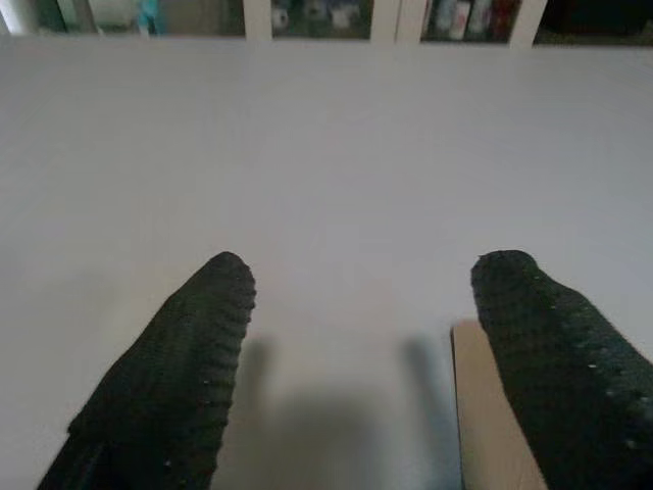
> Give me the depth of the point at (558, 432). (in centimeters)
6.6
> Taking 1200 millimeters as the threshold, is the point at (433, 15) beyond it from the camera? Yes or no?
no
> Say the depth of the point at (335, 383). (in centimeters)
16.3
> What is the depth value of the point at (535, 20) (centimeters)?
87.6
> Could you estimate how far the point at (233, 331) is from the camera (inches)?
3.3
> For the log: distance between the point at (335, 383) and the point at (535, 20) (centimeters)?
99.1
